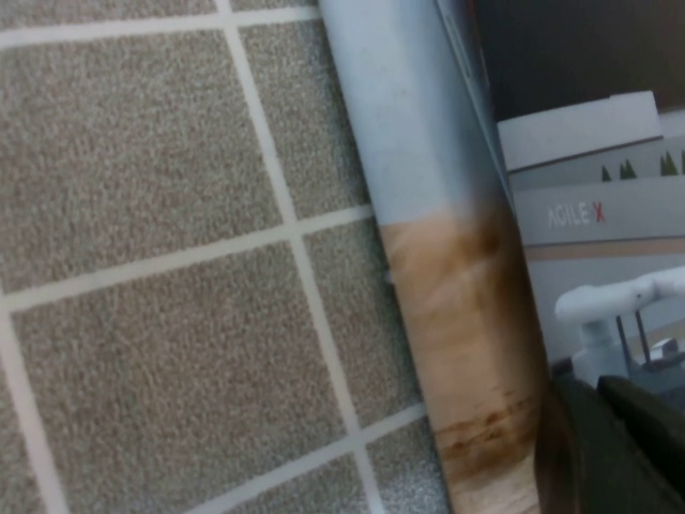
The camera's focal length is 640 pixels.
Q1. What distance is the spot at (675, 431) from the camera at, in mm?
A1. 90 mm

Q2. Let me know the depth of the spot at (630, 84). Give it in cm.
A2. 12.2 cm

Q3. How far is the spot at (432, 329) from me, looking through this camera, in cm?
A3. 12.1 cm

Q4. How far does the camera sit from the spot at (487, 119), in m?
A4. 0.131 m

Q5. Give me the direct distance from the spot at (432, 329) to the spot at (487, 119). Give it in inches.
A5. 1.7 in

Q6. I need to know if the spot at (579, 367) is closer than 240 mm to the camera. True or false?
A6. true

